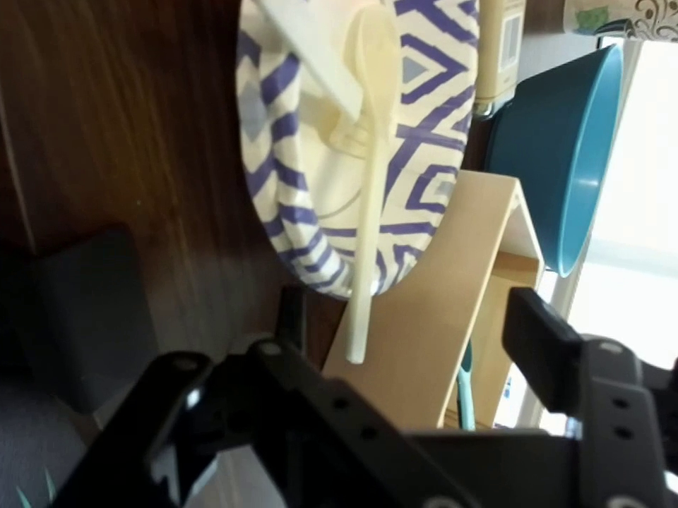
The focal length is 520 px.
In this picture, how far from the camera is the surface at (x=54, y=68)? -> About 4.6 in
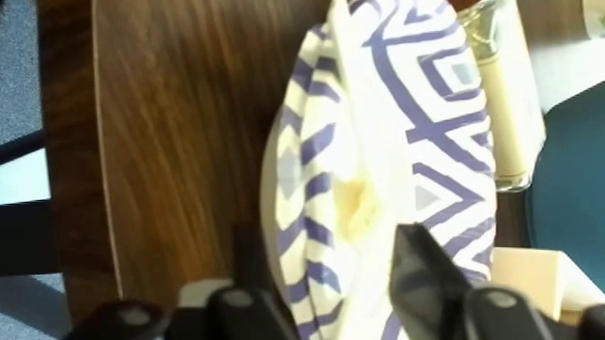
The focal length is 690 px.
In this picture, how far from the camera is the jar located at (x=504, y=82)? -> About 11.8 in
